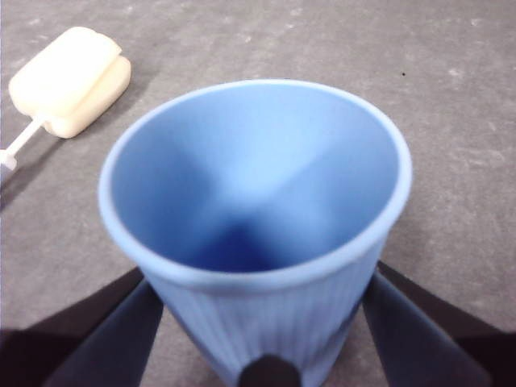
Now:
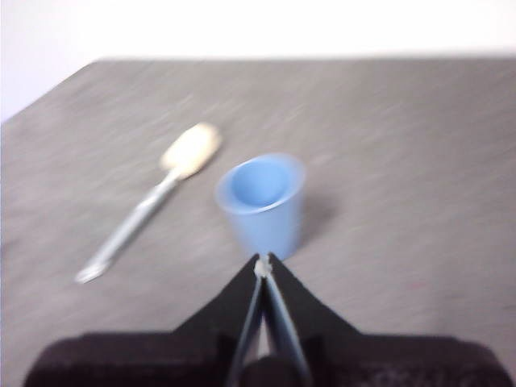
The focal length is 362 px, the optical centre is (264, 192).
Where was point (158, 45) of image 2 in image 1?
out of view
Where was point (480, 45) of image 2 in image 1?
out of view
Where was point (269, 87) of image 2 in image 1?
out of view
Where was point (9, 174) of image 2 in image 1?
out of view
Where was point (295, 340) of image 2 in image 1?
on the gripper
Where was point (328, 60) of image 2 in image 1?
out of view
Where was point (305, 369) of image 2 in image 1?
on the gripper
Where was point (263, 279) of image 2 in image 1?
on the gripper
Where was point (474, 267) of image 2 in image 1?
out of view
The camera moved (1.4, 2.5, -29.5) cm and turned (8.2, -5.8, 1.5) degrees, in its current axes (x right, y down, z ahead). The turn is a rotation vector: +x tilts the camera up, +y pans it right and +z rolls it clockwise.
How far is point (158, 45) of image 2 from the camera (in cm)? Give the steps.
Match in image 1: out of view, so can't triangulate
Estimated depth: about 94.3 cm
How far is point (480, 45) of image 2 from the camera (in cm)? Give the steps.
Match in image 1: out of view, so can't triangulate
Estimated depth: about 67.4 cm
